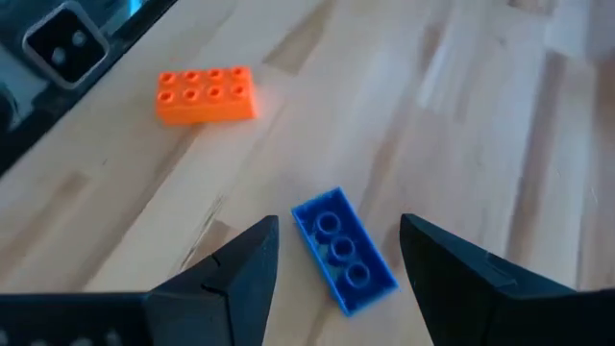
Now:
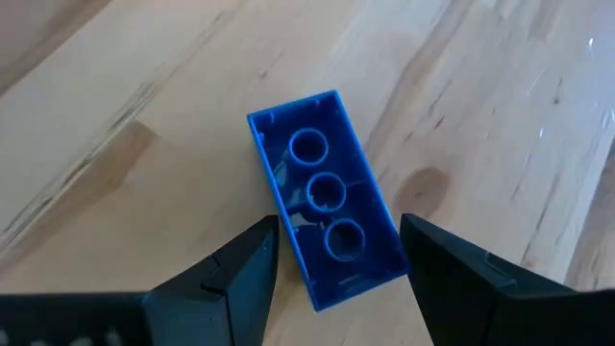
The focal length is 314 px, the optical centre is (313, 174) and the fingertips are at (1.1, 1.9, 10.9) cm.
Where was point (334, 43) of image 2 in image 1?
[329, 148]
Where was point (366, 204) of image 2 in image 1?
[364, 251]
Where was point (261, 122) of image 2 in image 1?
[299, 212]
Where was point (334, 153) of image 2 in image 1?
[344, 225]
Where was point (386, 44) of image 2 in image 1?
[361, 144]
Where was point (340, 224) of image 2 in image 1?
[353, 266]
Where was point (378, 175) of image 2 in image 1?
[370, 231]
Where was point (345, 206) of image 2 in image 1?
[355, 254]
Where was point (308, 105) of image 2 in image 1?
[322, 199]
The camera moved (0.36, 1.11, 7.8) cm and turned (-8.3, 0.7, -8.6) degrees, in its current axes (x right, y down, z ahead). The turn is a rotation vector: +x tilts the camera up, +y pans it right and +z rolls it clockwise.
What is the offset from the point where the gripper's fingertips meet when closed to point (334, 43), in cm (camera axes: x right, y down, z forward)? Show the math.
In image 1: (329, 148)
Lens distortion: small
With the camera's turn undone = (329, 148) rotated by (8.3, -0.7, 8.6) degrees = (333, 104)
Shift in y = 104 - 43 = 61 px
Pixels from centre = 104 - 174 = -70 px
Depth = (focal length * move down - pixels from centre * move ahead) / shift = (314 * 1.11 - (-70) * 7.8) / 61 = (348.54 - (-546)) / 61 = 894.54 / 61 = 14.7 cm
Right of the camera = (x - centre x) * depth / focal length = (334 - 313) * 14.7 / 314 = 1.0 cm
Down from the camera = (y - centre y) * depth / focal length = (43 - 174) * 14.7 / 314 = -6.1 cm
From the fingertips = (right, down, depth) - fingertips = (1.0, -6.1, 14.7) - (1.1, 1.9, 10.9) = (-0.1, -8.0, 3.8) cm
Between the fingers? no
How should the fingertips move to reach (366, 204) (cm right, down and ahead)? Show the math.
In image 1: (364, 251)
Lens distortion: small
With the camera's turn undone = (364, 251) rotated by (8.3, -0.7, 8.6) degrees = (350, 210)
Shift in x = 350 - 366 = -16 px
Pixels from centre = 350 - 313 = 37 px
Depth = (focal length * move right - pixels from centre * move ahead) / shift = (314 * 0.36 - 37 * 7.8) / (-16) = (113.04 - 288.6) / (-16) = -175.56 / (-16) = 11.0 cm
Right of the camera = (x - centre x) * depth / focal length = (366 - 313) * 11.0 / 314 = 1.9 cm
Down from the camera = (y - centre y) * depth / focal length = (204 - 174) * 11.0 / 314 = 1.1 cm
From the fingertips = (right, down, depth) - fingertips = (1.9, 1.1, 11.0) - (1.1, 1.9, 10.9) = (0.8, -0.8, 0.1) cm
Between the fingers? yes
